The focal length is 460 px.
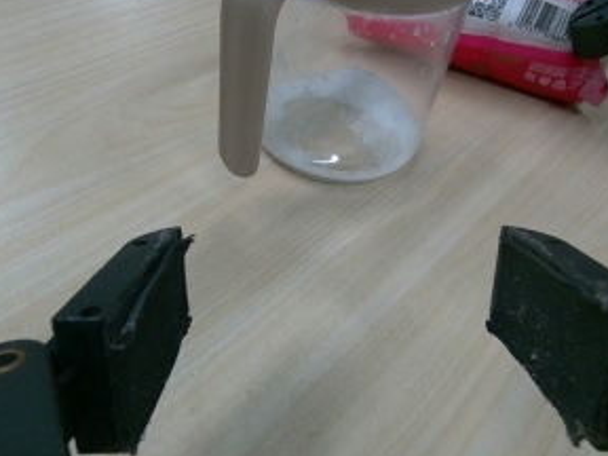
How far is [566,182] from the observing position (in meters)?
0.212

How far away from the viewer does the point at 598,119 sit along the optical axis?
0.251 meters

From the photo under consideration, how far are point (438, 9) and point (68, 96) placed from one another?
170mm

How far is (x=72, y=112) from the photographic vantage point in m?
0.208

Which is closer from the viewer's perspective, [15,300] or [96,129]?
[15,300]

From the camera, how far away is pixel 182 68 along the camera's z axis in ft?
0.788

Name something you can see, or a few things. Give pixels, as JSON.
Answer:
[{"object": "glass jar", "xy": [353, 96]}]

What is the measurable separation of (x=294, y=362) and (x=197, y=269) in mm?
47

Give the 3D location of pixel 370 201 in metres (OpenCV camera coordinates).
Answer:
(0.028, -0.011, 0.190)

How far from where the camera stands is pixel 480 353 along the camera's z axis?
15.0cm

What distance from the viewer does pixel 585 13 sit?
222mm

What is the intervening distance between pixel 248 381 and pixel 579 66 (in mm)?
224

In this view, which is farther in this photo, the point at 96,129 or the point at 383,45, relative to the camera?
the point at 96,129

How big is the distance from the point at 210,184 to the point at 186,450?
0.332ft

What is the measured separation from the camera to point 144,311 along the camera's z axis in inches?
2.91

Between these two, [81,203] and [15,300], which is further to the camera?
[81,203]

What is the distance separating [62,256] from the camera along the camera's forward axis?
0.157m

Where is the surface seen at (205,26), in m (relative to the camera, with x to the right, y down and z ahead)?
(-0.059, -0.121, 0.273)
